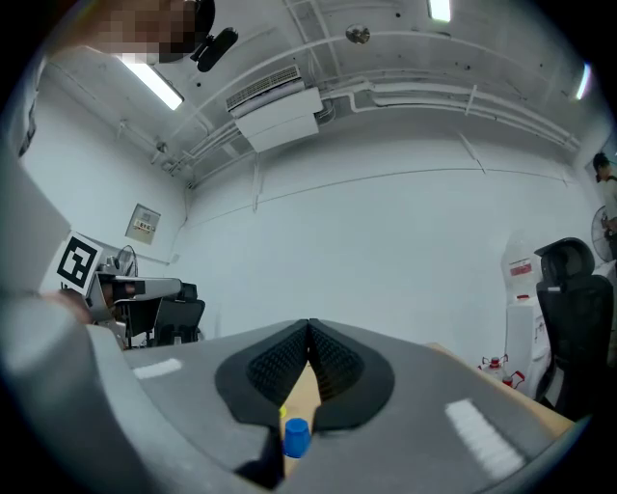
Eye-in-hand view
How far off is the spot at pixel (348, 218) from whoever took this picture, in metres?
About 1.20 metres.

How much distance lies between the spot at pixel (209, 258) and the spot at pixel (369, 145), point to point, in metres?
About 2.34 metres.

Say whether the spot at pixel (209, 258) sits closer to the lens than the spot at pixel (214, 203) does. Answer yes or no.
Yes.

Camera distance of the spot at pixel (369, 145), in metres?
About 1.37 metres.

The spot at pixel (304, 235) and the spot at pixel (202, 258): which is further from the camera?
The spot at pixel (202, 258).

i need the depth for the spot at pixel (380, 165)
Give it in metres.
About 1.25 metres.

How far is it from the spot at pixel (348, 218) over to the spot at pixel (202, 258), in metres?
About 1.86 metres.

